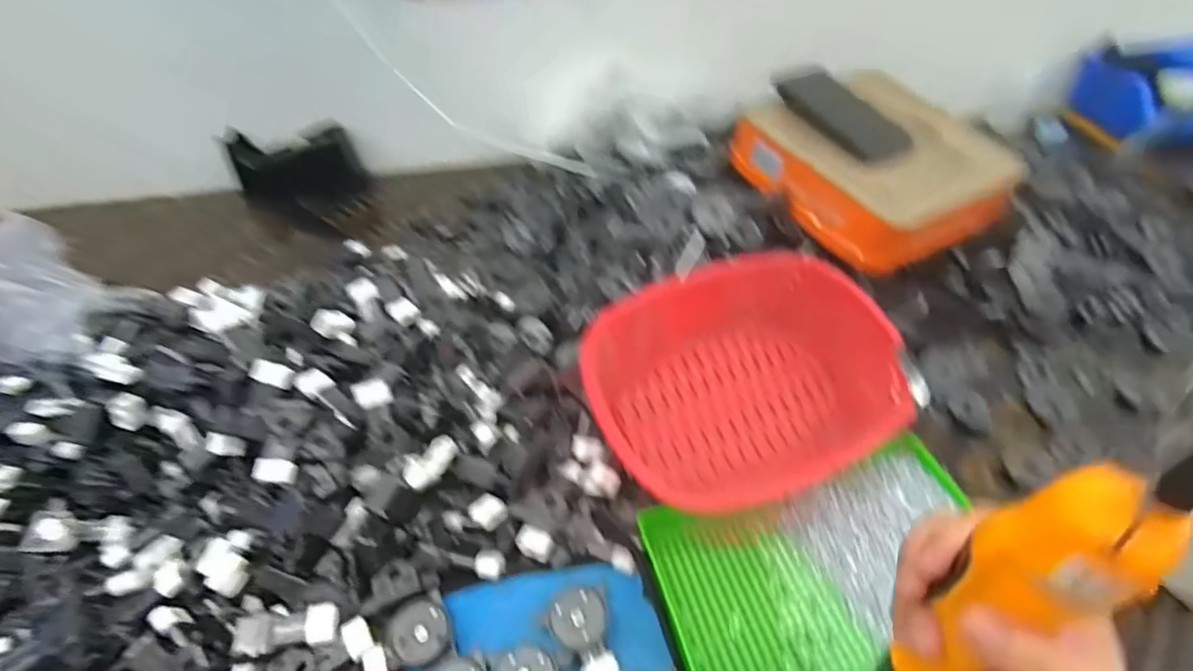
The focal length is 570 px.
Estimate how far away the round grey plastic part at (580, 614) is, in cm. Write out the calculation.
Endpoints: (578, 585), (578, 652)
Actual size ~ 4.7 cm
Size in pixels = 652 - 585 = 67 px
Depth = focal length * actual size / size in pixels = 570 * 4.7 / 67 = 40.0 cm
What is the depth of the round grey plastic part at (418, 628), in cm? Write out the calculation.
Endpoints: (419, 597), (419, 668)
Actual size ~ 5.0 cm
Size in pixels = 668 - 597 = 71 px
Depth = focal length * actual size / size in pixels = 570 * 5.0 / 71 = 40.1 cm
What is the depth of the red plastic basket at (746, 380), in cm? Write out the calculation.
Endpoints: (602, 433), (895, 326)
Actual size ~ 26.4 cm
Size in pixels = sqrt((895 - 602)**2 + (433 - 326)**2) = 312 px
Depth = focal length * actual size / size in pixels = 570 * 26.4 / 312 = 48.2 cm
